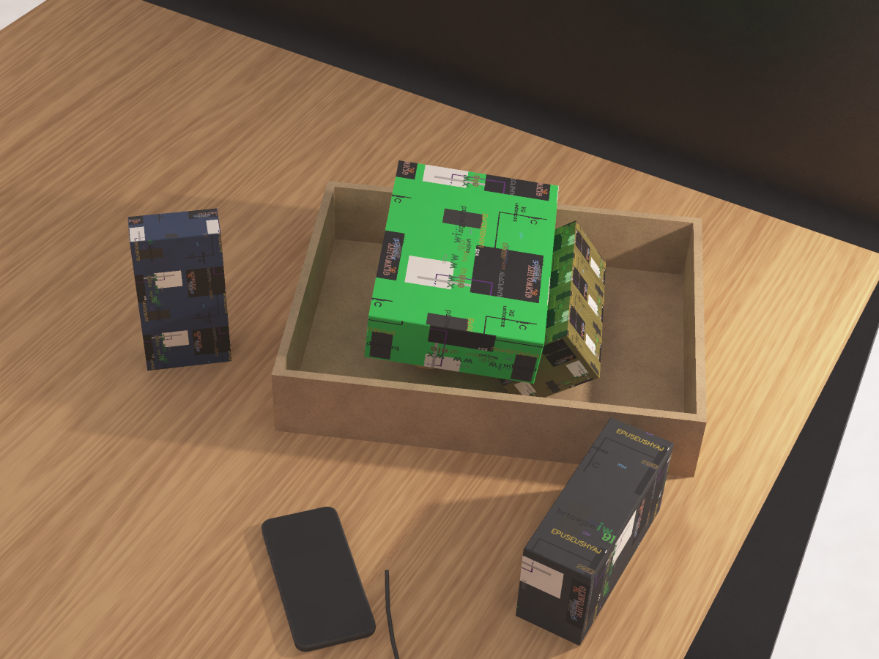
Q: I'd like the distance from the camera to the spot at (403, 329). [m] Roughly is fine.
A: 1.3
Q: How much farther from the viewer is the spot at (70, 45) than the phone at (317, 579) in m? Roughly is fine.
A: 0.6
Q: Please determine how far apart the spot at (70, 45) and the box at (592, 531) are. [m] Roughly is fine.
A: 1.1
Q: how far away is the box at (592, 531) from the camera in this shot
[m] Roughly is fine.
A: 1.2
Q: i need the depth for the spot at (733, 482)
[m] Roughly is fine.
A: 1.4
Q: Checking: how far is the phone at (317, 579) from the spot at (405, 515) in m? Roughly is fine.
A: 0.1
Q: what is distance of the spot at (405, 515) to the camera
[m] Roughly is fine.
A: 1.3
Q: Check which of the spot at (90, 133) and the spot at (15, 537) is farther from the camera.
A: spot at (90, 133)
